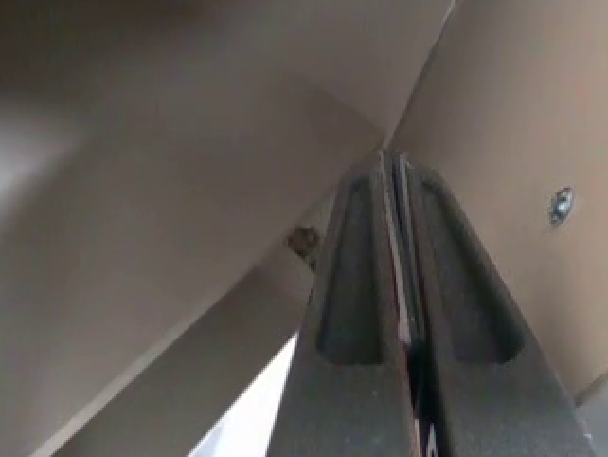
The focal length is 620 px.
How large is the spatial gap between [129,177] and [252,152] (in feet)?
0.303

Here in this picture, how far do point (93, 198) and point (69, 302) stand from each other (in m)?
0.076

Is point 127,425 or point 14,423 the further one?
point 127,425

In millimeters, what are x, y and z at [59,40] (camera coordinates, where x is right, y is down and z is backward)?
(-184, -143, -475)

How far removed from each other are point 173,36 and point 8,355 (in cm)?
29.7

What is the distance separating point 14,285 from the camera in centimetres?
34.6

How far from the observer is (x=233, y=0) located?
515 millimetres

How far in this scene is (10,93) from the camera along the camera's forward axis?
429 mm

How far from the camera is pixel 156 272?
0.375 metres

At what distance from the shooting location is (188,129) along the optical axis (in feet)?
1.488

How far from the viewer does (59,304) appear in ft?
1.138

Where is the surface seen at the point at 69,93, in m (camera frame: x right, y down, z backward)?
(-0.164, -0.096, -0.444)

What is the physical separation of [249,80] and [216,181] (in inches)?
4.62

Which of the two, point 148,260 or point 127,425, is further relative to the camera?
point 127,425

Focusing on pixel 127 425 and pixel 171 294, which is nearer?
pixel 171 294

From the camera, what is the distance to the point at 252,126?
47.6 cm

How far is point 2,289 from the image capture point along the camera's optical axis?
1.127ft

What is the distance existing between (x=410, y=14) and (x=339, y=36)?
0.064 m

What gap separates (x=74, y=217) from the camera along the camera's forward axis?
1.255 feet

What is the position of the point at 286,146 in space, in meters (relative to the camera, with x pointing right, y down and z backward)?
(-0.011, -0.063, -0.472)

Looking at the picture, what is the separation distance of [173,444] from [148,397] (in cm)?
5.0
